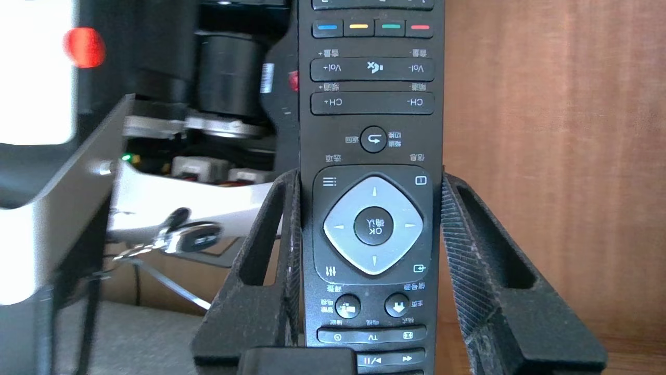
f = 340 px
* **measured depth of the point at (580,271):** 8.8 inches
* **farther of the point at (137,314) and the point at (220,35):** The point at (137,314)
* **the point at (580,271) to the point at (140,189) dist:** 22.0 inches
